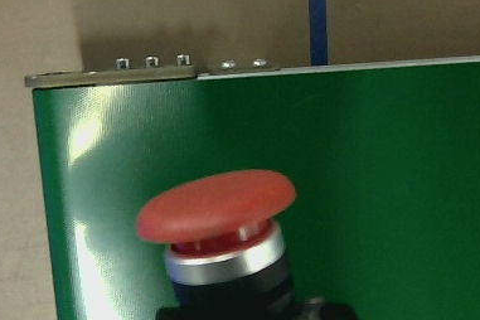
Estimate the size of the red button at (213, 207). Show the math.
Physical span ≈ 3.9 cm
Edges: (136, 223), (294, 191)
Span in the image = √((294 − 136)² + (223 − 191)²) = 161 px
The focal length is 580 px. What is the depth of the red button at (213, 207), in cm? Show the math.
Depth = focal length × physical span / span in the image = 580 × 3.9 / 161 = 14.0 cm
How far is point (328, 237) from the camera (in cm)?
28.9
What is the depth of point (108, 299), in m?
0.291
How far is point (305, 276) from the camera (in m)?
0.292
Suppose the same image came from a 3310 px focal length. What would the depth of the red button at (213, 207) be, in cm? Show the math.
Depth = focal length × physical span / span in the image = 3310 × 3.9 / 161 = 80.2 cm
